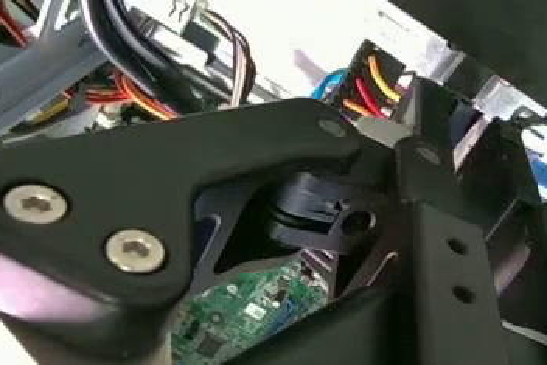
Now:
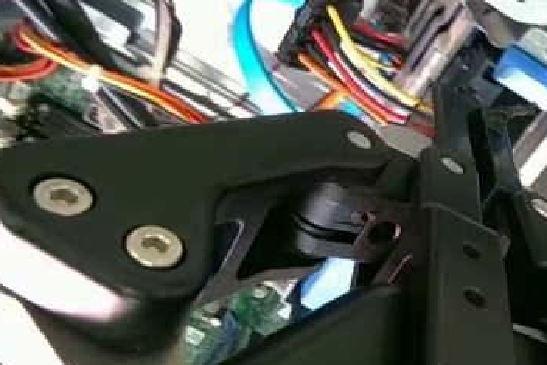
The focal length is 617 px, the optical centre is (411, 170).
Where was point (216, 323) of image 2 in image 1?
[276, 305]
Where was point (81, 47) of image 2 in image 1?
[172, 97]
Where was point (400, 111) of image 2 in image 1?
hidden
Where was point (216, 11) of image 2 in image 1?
[285, 38]
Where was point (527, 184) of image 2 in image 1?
hidden
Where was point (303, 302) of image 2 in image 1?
hidden
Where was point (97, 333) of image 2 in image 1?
on the gripper
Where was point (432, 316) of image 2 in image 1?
on the gripper
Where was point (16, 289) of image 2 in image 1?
on the gripper
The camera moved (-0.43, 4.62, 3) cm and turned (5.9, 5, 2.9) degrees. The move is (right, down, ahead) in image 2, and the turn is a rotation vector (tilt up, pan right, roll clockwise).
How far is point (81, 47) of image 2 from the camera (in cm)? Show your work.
Match in image 1: (172, 97)
Lens distortion: small
Corrected for the turn = (172, 97) rotated by (-5.9, -5, -2.9) degrees = (107, 173)
Disparity in y = 173 − 47 = 126 px
Pixels from centre = 173 − 170 = 3 px
Depth = (focal length × move down − pixels from centre × move ahead) ÷ disparity = (617 × 4.62 − 3 × 3) ÷ 126 = (2850.54 − 9) ÷ 126 = 2841.54 ÷ 126 = 22.6 cm
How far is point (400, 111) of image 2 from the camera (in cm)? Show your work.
Match in image 1: hidden, so can't triangulate
Estimated depth ≈ 16.6 cm
